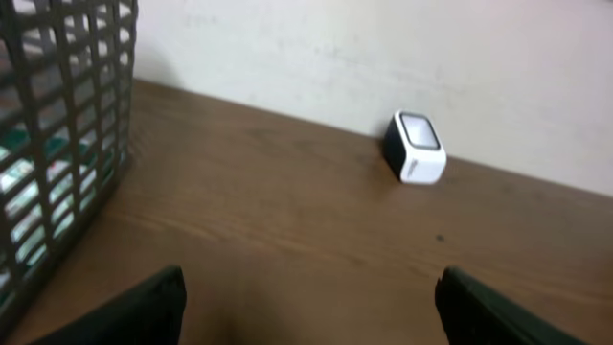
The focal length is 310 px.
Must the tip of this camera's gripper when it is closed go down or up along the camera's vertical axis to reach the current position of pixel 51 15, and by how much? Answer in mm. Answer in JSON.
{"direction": "up", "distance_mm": 124}

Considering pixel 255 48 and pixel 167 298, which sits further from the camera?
pixel 255 48

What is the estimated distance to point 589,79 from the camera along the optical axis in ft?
1.966

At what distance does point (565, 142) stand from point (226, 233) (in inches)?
29.51

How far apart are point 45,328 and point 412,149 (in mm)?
513

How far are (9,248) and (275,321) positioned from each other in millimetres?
214

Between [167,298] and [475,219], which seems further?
[475,219]

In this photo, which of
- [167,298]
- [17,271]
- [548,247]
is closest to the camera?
[167,298]

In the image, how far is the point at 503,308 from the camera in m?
0.067

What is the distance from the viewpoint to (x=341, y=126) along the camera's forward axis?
0.666 metres

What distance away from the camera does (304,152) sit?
55.5 cm

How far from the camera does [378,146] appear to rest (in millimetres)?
651

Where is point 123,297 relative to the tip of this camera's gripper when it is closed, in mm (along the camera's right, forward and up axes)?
(-42, -23, 5)

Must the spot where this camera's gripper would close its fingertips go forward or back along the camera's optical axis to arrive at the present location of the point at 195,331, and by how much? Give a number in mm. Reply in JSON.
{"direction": "forward", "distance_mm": 181}

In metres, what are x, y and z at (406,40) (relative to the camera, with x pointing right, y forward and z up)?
(0.178, 0.563, 0.240)

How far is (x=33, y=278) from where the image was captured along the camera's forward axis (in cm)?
24.9

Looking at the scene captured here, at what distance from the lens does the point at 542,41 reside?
561 millimetres

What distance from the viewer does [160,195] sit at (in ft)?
1.278

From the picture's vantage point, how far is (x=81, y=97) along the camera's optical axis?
0.233 metres

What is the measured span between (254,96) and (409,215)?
0.375 metres

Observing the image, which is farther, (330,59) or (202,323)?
(330,59)

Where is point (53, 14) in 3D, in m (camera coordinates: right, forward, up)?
(-0.148, 0.178, 0.091)

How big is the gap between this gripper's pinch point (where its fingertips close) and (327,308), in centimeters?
25.9

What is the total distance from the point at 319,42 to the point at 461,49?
26.2 centimetres

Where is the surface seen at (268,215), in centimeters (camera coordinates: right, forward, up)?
(-5.3, 41.3, -5.6)

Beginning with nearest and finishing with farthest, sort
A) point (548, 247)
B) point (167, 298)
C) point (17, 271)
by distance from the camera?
point (167, 298) < point (17, 271) < point (548, 247)

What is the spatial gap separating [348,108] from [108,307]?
61.0cm
